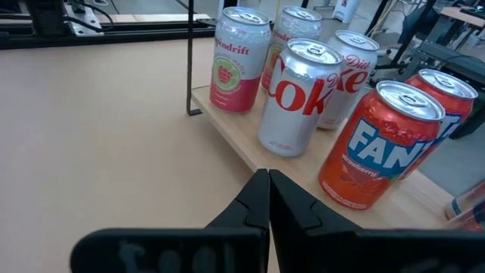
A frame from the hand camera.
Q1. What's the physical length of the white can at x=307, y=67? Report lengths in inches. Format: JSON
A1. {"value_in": 5.0}

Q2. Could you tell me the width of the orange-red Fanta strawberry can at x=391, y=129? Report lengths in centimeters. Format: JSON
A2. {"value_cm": 6.2}

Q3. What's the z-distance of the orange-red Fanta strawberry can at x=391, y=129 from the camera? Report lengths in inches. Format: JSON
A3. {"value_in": 7.2}

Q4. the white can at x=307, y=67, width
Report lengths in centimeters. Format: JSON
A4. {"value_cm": 6.0}

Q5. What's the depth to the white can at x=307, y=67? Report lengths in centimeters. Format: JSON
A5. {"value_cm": 22.6}

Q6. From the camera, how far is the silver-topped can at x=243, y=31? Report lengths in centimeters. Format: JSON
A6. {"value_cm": 27.5}

